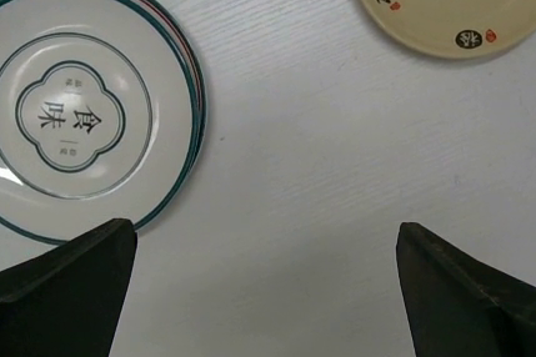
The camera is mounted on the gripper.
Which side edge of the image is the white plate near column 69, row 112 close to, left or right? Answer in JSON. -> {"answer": "left"}
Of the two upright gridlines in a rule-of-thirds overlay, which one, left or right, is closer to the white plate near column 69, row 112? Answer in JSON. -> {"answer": "left"}
